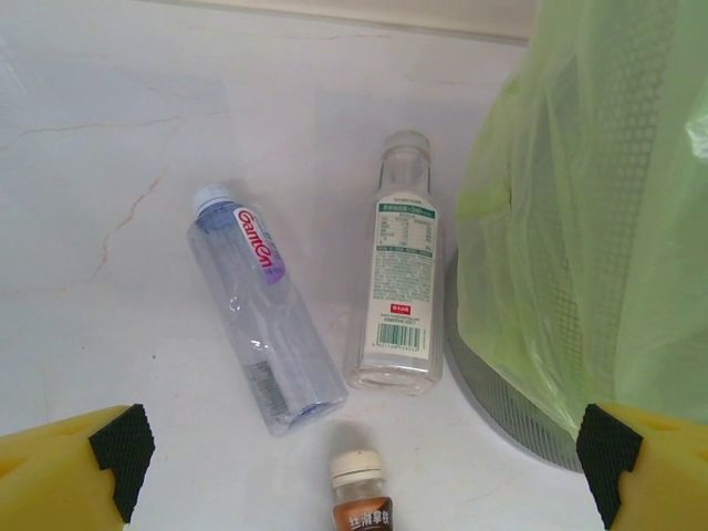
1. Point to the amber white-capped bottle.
(x=360, y=487)
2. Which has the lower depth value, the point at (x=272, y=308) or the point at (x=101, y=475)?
The point at (x=101, y=475)
